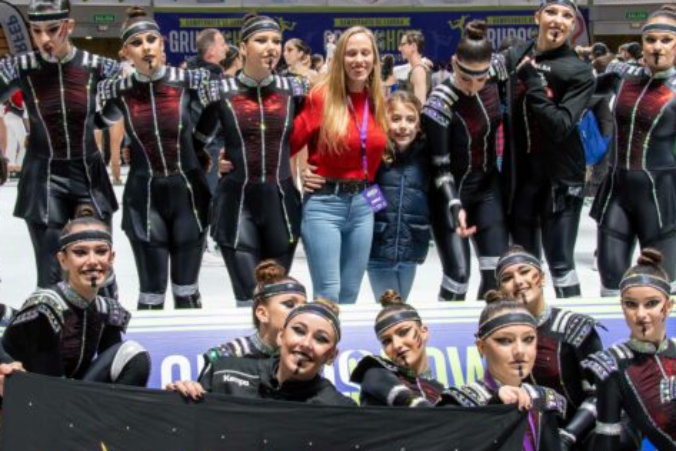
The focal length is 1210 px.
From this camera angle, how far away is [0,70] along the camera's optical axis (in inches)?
247

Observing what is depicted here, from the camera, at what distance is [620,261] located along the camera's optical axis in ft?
21.0

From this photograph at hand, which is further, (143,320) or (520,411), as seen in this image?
(143,320)

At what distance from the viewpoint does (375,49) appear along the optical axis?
6220 mm

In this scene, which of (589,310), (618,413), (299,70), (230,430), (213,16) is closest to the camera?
(230,430)

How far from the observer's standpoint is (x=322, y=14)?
1071 inches

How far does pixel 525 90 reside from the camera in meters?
6.35

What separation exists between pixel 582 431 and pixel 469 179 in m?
2.11

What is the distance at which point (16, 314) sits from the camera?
4.61 metres

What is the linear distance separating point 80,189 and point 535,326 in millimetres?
2862

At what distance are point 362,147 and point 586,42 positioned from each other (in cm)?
2005

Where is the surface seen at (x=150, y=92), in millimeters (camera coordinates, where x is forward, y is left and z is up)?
(6203, 966, 689)

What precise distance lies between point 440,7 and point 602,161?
17.3 meters

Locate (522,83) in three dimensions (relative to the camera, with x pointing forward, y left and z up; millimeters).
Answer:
(6358, -968, 748)

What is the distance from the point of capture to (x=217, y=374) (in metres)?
4.27

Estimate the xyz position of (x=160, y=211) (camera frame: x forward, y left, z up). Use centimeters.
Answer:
(624, 92, 7)

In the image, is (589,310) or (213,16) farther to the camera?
(213,16)

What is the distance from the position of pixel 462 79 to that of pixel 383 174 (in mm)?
667

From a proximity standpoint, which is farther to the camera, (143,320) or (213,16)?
(213,16)

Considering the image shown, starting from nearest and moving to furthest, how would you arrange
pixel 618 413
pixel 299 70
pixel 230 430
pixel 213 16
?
pixel 230 430
pixel 618 413
pixel 299 70
pixel 213 16

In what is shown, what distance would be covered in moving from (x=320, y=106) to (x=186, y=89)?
2.32 ft

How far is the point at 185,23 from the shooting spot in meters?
26.7

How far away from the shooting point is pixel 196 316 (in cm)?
536
